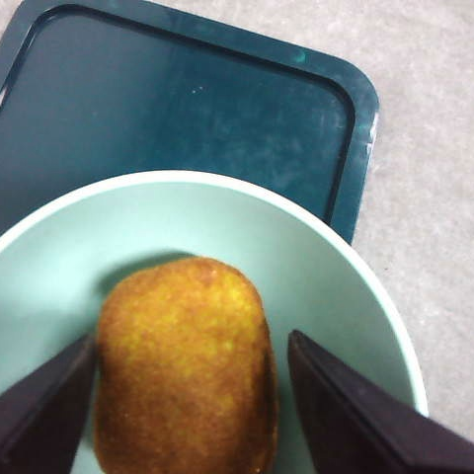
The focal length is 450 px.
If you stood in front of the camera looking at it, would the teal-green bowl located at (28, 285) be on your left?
no

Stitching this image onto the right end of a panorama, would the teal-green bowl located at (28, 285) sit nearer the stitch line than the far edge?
yes

